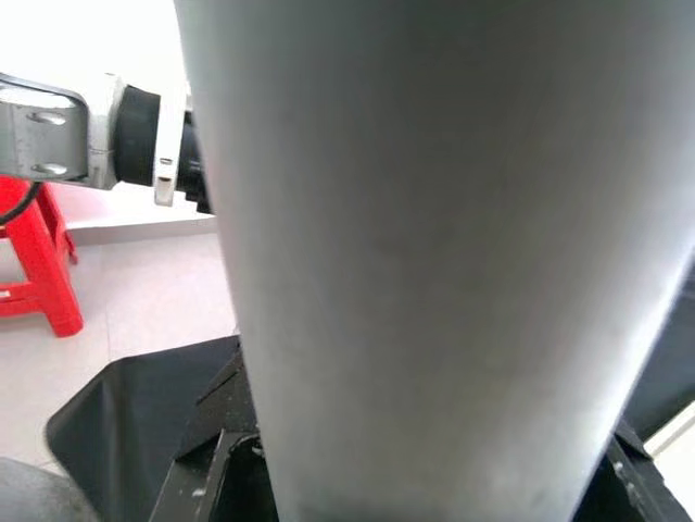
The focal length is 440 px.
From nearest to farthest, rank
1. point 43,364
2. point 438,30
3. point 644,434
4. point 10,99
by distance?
1. point 438,30
2. point 10,99
3. point 644,434
4. point 43,364

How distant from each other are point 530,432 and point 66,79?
0.23 metres

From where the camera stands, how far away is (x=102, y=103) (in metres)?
0.20

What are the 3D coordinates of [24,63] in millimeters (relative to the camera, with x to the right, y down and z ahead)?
(-141, -84, 190)

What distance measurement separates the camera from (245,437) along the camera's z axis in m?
0.06

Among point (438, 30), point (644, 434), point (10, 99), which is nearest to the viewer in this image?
point (438, 30)

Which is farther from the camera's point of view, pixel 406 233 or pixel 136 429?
pixel 136 429

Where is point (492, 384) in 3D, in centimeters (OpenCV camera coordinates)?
(1.6, 1.4, 4.9)

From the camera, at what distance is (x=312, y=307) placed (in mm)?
49

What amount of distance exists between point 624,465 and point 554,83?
55mm

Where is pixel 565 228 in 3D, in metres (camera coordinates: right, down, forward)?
(0.020, -0.003, 0.041)

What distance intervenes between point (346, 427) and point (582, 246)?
0.112ft

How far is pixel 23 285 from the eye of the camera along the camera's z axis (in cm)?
82.5

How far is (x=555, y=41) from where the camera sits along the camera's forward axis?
36mm

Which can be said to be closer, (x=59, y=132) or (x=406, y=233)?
(x=406, y=233)

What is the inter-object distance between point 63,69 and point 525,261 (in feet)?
0.75

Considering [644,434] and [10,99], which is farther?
[644,434]

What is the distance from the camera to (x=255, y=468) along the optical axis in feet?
0.21

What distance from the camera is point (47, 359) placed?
87.4cm

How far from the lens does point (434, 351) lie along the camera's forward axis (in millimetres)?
47

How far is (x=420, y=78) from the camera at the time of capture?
3.7 centimetres

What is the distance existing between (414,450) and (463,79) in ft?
0.14
